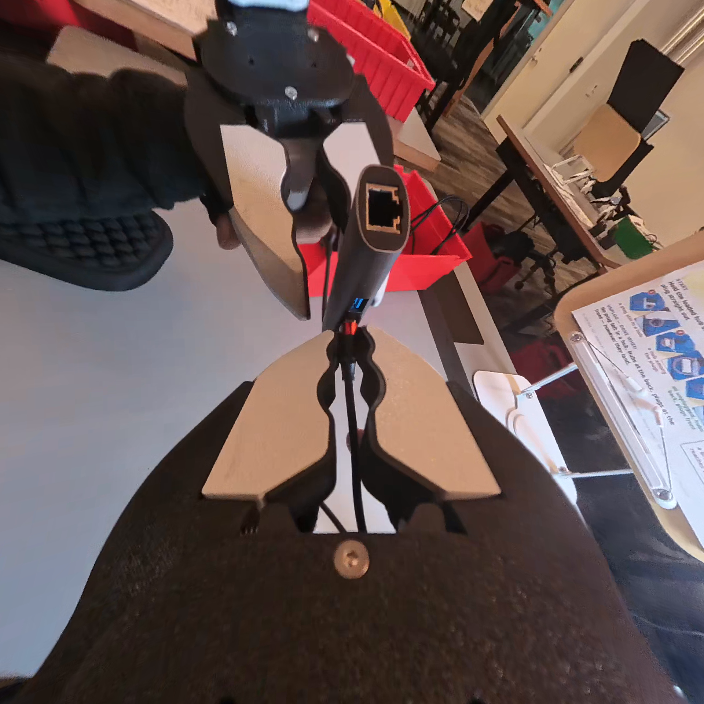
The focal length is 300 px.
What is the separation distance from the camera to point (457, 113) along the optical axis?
14.256 ft

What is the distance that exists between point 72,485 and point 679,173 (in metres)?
5.253

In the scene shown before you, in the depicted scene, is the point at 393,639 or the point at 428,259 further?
the point at 428,259

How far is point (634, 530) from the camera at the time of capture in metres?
1.548

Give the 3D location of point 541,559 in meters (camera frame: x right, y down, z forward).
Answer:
(0.034, 0.037, 0.053)

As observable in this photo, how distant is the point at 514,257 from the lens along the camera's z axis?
2034 millimetres

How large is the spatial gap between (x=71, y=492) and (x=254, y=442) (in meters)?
0.254

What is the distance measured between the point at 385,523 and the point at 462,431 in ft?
0.979

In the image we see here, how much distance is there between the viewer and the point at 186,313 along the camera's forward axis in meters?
0.330

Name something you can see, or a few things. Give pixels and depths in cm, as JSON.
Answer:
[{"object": "hub", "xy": [365, 259], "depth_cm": 8.8}, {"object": "stand", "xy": [618, 417], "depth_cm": 34.3}, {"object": "blue port", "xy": [359, 304], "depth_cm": 11.3}, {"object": "black USB plug", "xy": [348, 356], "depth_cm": 12.4}]

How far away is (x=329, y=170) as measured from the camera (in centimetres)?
14.1

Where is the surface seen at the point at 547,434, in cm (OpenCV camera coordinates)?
(35.1, 14.8, 52.9)

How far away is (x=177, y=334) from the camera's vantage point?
31.4 centimetres

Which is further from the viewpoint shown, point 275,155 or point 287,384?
point 275,155

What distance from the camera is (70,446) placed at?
0.235 metres

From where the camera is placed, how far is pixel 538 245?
3282mm

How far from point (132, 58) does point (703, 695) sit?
9.766 ft

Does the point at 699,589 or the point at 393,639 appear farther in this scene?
the point at 699,589
